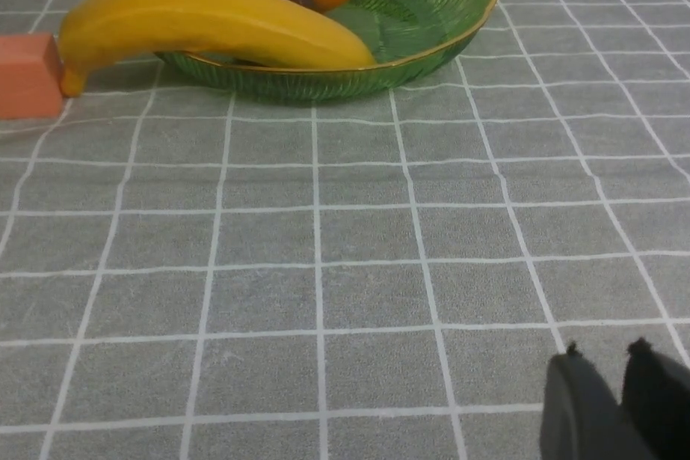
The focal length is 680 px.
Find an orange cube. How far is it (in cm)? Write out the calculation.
Pixel: (19, 62)
Edges: (17, 35), (21, 118)
Size in pixels = √((21 - 17)² + (118 - 35)²) = 83 px
Physical size ≈ 4.7 cm
Depth = focal length · physical size / size in pixels = 680 · 4.7 / 83 = 38.5 cm
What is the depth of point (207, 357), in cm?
26.7
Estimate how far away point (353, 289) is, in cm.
29.4
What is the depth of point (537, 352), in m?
0.270
